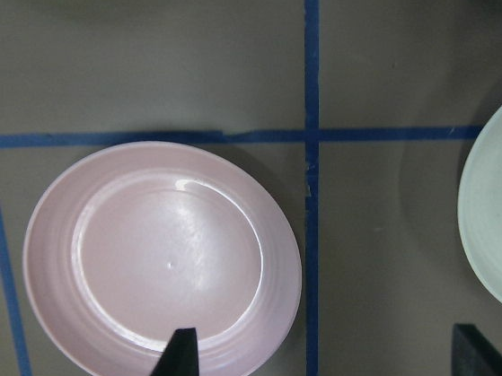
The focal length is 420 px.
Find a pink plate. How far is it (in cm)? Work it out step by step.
Pixel: (162, 266)
Edges: (22, 250), (301, 282)
Apparent span = √((301 − 22)² + (282 − 250)²) = 281 px
Actual span ≈ 20.4 cm
Distance = focal length × actual span / apparent span = 420 × 20.4 / 281 = 30.5 cm
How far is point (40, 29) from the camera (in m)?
0.268
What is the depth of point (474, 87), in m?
0.280
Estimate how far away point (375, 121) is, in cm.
28.6
